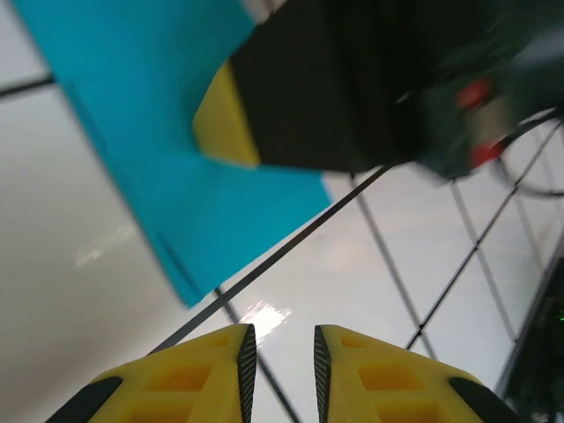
> On which side, left or right, of the fingers is the thin cyan-blue paper sheet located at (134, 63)?
left
> In the direction the fingers point, how far is the thin cyan-blue paper sheet ahead of the jaws? [centimeters] Leave out the unit.
7.6
